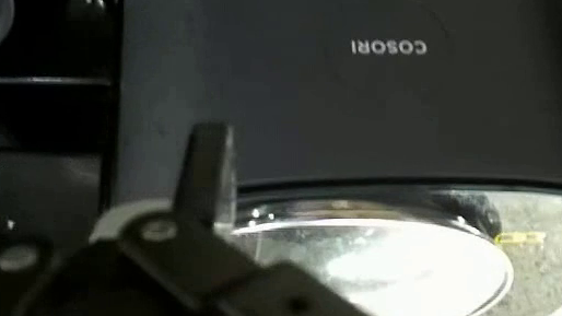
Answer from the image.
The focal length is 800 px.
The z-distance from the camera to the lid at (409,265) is 371 millimeters.
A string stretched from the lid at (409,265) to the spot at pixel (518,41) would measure 118 millimeters.
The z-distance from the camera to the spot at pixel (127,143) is 389 millimeters.
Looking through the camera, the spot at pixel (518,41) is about 375 millimeters away.
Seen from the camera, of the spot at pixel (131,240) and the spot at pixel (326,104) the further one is the spot at pixel (326,104).
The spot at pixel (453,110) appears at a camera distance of 352 millimeters.
